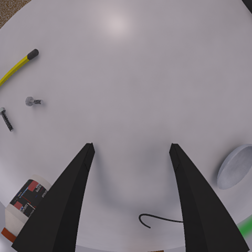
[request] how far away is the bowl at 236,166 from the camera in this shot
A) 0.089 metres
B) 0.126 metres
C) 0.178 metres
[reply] B) 0.126 metres
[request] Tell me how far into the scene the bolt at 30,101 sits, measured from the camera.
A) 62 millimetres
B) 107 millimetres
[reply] B) 107 millimetres
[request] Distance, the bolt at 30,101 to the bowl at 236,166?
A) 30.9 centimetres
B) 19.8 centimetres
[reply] A) 30.9 centimetres
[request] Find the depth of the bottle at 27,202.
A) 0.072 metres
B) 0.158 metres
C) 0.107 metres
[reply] C) 0.107 metres
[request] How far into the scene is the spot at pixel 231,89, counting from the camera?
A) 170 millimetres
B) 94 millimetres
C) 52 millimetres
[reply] B) 94 millimetres
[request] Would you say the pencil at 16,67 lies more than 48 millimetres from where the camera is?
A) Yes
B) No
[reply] A) Yes
